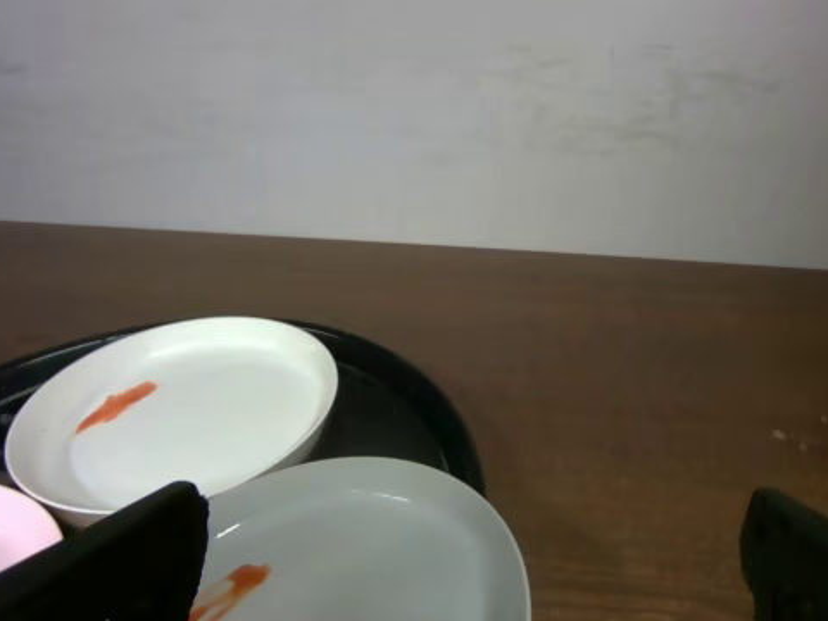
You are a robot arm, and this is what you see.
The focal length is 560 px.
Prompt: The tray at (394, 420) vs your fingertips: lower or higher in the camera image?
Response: higher

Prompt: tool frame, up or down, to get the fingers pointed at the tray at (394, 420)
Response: down

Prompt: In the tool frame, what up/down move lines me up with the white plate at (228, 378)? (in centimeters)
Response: down 14 cm

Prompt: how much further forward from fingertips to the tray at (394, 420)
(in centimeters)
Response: 23 cm

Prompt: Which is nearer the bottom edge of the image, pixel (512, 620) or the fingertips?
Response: pixel (512, 620)

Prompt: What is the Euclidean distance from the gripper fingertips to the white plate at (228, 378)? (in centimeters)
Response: 35 cm

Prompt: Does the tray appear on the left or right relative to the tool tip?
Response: left

